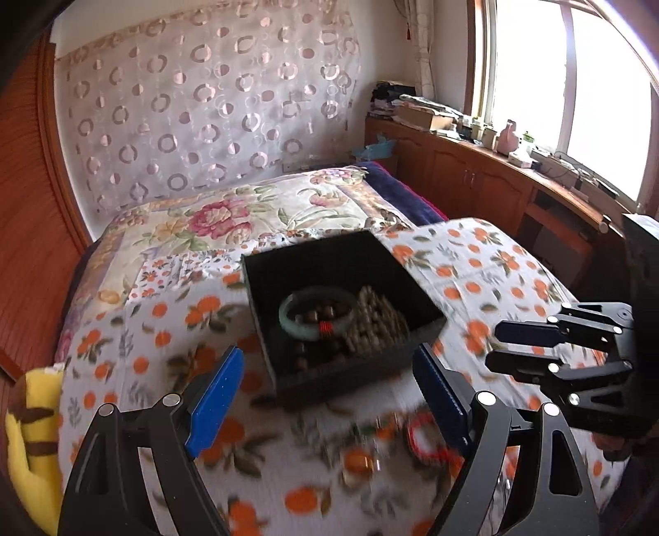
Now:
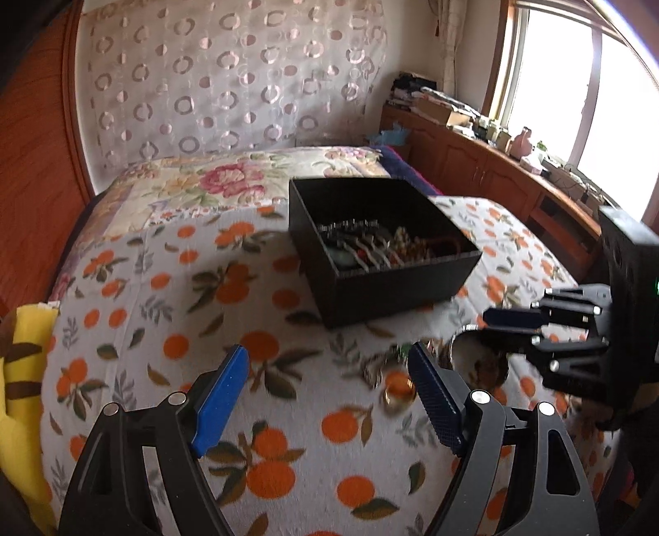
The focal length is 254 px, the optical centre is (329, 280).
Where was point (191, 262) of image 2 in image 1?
[165, 345]
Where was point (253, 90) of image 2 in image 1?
[233, 121]
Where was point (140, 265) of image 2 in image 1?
[123, 348]
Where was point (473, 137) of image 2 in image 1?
[458, 139]
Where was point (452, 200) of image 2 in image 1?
[432, 229]
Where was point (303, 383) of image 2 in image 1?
[266, 464]
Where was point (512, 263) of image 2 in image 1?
[500, 296]
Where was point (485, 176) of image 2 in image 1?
[475, 178]
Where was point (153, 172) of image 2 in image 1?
[142, 217]
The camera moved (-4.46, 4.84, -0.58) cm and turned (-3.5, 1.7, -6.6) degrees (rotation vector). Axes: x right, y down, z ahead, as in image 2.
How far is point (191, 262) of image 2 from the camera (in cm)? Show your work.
Match in image 1: (165, 345)
Lens distortion: too large to triangulate
Depth by eye: about 21.0 cm
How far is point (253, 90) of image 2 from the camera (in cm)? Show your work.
Match in image 1: (233, 121)
Lens distortion: too large to triangulate
Depth by eye: about 138.3 cm
